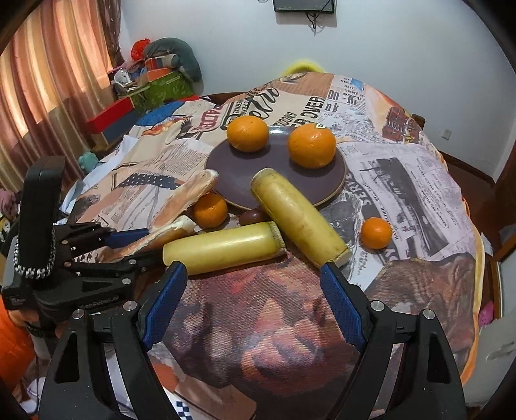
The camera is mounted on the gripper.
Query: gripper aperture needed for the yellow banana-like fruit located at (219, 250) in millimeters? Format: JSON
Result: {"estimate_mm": 33}
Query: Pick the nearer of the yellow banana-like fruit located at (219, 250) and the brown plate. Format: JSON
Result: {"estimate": "yellow banana-like fruit"}
